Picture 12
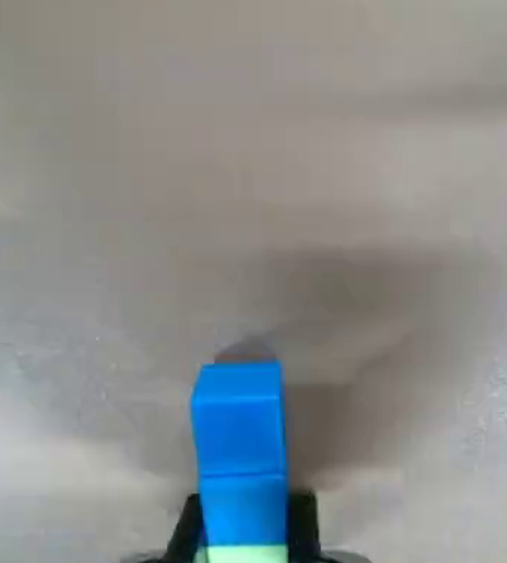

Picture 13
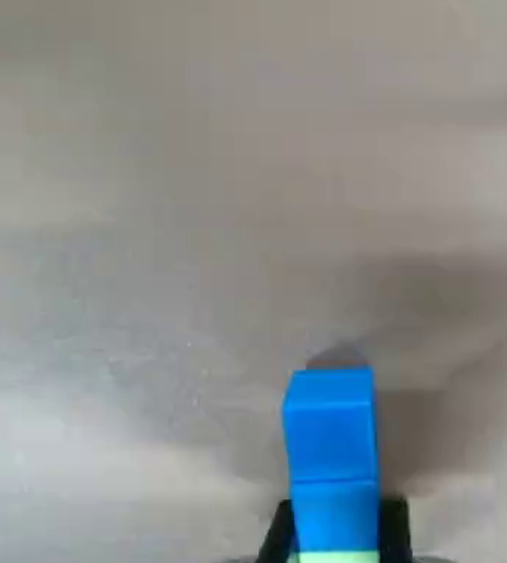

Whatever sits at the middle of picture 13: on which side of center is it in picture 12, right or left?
left

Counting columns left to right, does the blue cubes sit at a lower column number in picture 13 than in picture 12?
no

